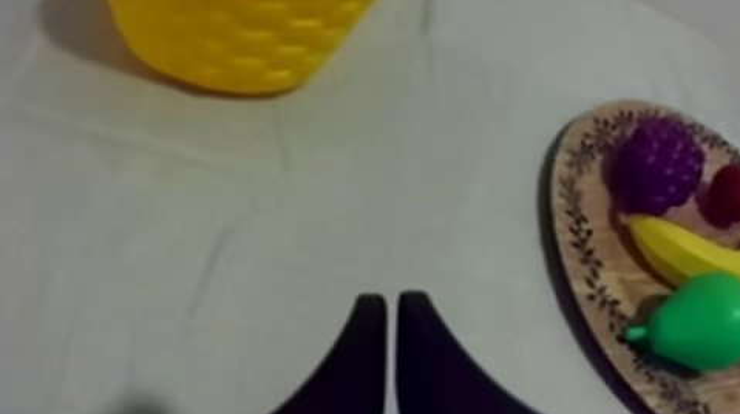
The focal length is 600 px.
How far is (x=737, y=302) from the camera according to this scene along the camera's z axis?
32.3cm

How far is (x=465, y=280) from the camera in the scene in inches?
14.01

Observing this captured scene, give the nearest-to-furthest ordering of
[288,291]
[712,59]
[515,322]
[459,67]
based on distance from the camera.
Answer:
[288,291], [515,322], [459,67], [712,59]

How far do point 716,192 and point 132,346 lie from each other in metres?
0.454

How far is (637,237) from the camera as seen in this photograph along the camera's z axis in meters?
0.400

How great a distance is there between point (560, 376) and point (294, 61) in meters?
0.252

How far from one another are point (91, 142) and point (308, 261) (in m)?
0.152

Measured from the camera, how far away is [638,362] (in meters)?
0.344

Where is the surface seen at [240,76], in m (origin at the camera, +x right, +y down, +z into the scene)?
(-0.082, -0.082, 0.366)

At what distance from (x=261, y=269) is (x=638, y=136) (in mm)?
295

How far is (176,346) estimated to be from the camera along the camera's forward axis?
0.924 feet

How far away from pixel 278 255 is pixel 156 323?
7.9 cm

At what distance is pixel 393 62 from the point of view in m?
0.456

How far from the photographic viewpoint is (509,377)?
12.82 inches

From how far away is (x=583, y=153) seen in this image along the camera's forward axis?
17.26 inches

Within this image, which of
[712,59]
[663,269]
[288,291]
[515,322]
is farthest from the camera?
[712,59]

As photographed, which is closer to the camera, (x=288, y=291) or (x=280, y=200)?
(x=288, y=291)

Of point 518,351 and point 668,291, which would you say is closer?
point 518,351

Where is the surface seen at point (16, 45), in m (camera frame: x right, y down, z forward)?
(-0.252, -0.114, 0.359)

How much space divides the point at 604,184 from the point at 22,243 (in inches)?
15.60

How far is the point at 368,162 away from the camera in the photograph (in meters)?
0.388

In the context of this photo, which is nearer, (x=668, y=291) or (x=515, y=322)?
(x=515, y=322)

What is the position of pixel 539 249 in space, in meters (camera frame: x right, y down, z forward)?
(0.113, 0.028, 0.387)
